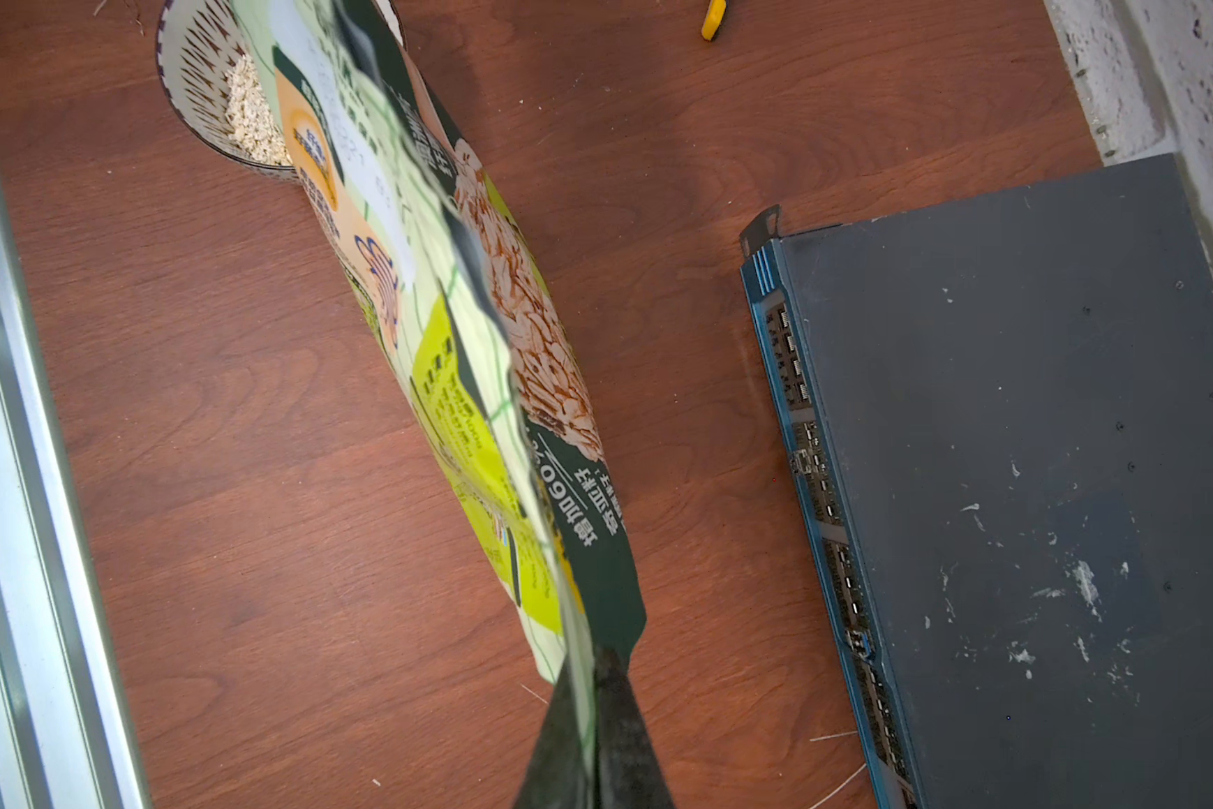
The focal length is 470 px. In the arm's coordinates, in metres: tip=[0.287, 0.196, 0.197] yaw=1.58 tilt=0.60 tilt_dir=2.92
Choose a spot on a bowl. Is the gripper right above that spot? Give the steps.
Bowl: pixel (198, 39)
Spot straight below the gripper: (548, 542)
Error right in the picture ≈ -0.188 m
Error up in the picture ≈ 0.244 m
Picture right, in the arm's axes = (cos(yaw), sin(yaw)) = (cos(1.58), sin(1.58)) = (-0.009, 1.000)
Picture up, in the arm's axes = (-sin(yaw), cos(yaw)) = (-1.000, -0.009)
Move = error right * picture right + error up * picture up = -0.188 * (-0.009, 1.000) + 0.244 * (-1.000, -0.009) = (-0.242, -0.190) m
Goal = tip + move = (0.287, 0.196) + (-0.242, -0.190) = (0.045, 0.006) m
Distance to move = sqrt((-0.242)^2 + (-0.190)^2) = 0.308 m
Lined up (within 0.02 m)? 0.308 >= 0.02, so no
